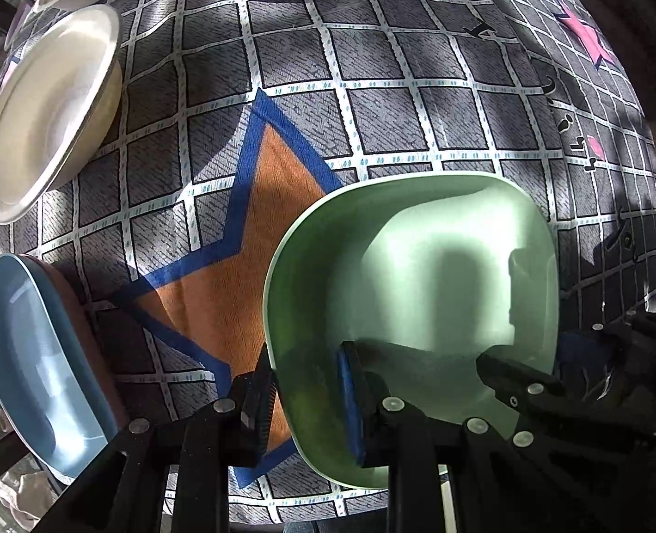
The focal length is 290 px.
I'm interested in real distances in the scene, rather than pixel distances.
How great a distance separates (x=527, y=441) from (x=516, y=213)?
10.3 centimetres

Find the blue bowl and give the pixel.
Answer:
(32, 358)

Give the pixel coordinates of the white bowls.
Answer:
(46, 113)

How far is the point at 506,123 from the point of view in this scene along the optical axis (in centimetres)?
14.8

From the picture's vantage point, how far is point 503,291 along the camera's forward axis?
0.124 m

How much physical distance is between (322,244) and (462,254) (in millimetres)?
66

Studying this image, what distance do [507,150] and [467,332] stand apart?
0.122 m

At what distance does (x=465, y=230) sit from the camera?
0.123m

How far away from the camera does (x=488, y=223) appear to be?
0.398ft

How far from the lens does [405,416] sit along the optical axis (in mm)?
70

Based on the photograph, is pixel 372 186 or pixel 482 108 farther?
pixel 482 108

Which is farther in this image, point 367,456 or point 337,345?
point 337,345

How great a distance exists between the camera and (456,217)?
0.122m

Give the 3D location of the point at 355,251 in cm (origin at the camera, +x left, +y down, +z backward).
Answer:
(-1.2, -0.6, -12.2)

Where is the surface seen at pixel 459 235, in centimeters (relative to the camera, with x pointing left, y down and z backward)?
(-6.2, -1.5, -12.3)

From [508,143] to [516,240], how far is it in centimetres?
8.0

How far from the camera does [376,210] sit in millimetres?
118

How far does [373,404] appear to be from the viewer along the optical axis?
0.256 ft
